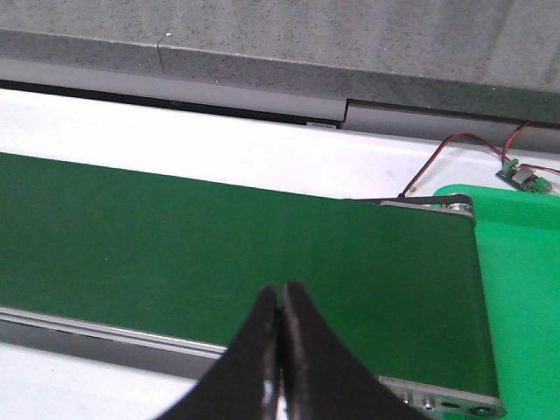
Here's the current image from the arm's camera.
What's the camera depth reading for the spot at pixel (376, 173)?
0.500 meters
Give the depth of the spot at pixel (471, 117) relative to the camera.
0.515 meters
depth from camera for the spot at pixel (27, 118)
0.555 meters
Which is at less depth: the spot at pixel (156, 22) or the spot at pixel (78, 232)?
the spot at pixel (78, 232)
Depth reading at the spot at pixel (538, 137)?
0.517 meters
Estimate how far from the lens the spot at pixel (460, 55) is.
0.502 meters
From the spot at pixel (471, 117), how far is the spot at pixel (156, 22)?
0.402 meters
